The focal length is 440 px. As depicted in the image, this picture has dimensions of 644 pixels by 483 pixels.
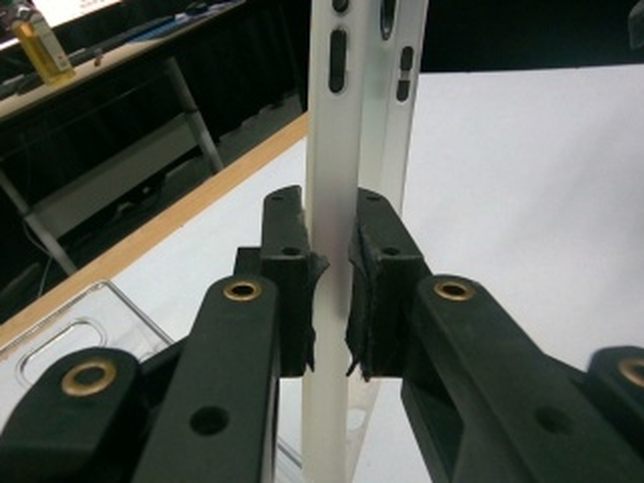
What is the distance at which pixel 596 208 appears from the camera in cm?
32.5

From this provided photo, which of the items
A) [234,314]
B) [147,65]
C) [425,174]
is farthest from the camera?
[147,65]

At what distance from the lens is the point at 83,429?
51mm

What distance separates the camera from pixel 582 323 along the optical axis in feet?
0.831

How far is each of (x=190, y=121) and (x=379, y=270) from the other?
5.972ft

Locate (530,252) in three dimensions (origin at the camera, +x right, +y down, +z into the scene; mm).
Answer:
(141, 8, 307)

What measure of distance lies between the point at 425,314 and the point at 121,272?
0.408 metres

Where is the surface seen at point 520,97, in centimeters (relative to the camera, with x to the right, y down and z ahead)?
(21.5, -15.7, 49.0)

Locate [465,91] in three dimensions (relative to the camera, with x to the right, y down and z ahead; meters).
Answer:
(0.173, -0.182, 0.540)

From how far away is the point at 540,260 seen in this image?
0.978 feet

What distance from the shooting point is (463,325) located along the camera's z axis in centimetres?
7.0

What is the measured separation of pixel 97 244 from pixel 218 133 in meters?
0.888

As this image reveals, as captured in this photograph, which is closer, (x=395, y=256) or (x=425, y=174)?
(x=395, y=256)

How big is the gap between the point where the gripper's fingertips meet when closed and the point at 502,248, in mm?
239

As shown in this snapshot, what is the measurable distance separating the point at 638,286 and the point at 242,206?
0.341 meters

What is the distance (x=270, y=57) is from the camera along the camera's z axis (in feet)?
7.991

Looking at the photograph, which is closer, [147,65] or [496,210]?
[496,210]

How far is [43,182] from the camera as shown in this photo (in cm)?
152.1

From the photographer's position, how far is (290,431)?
0.242 metres

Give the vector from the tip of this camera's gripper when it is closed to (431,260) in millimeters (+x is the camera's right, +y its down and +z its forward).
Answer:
(77, 12, 212)

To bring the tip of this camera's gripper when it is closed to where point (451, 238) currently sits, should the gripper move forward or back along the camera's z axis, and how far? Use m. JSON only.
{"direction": "forward", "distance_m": 0.227}

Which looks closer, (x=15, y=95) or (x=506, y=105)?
(x=506, y=105)

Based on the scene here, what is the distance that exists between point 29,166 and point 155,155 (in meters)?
0.461

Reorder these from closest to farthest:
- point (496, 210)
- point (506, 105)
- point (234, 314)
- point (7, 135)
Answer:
1. point (234, 314)
2. point (496, 210)
3. point (506, 105)
4. point (7, 135)

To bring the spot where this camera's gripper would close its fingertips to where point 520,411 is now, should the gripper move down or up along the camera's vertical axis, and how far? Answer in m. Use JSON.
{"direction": "down", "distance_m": 0.018}

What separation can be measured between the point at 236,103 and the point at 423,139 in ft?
6.779

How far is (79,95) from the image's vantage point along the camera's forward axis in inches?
39.23
